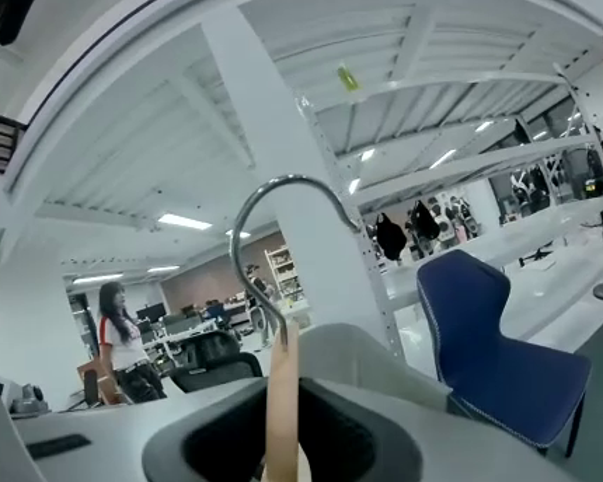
**Question:** How far from the camera would you say point <128, 171> is? Tell me briefly.
**Answer:** 192.1 centimetres or so.

**Question:** how far away is point <387, 365> from point <128, 171>
Tell me briefly.
**Answer:** Roughly 280.1 centimetres.

**Question:** Work out which of point <387, 365> and point <105, 171> is closer to the camera. Tell me briefly.
**Answer:** Point <387, 365> is closest.

**Question:** Hey, which is nearer the camera, point <334, 271> or point <98, 203>? Tell me briefly.
**Answer:** Point <334, 271> is nearer the lens.

**Question:** please estimate depth for point <382, 353>
Tell me briefly.
**Answer:** It's about 47.1 centimetres away.

**Question:** If I'm looking through this camera, how far away is point <333, 119>? Tell me briefly.
**Answer:** About 94.0 centimetres from the camera.

**Question:** In three-dimensional space, how far apart are point <334, 271> and point <98, 203>? Tell me briefly.
**Answer:** About 303.9 centimetres, straight-line.

**Question:** Give an estimate of the distance between point <382, 353> and point <105, 171>. Tell me briefly.
**Answer:** It's about 274.9 centimetres.

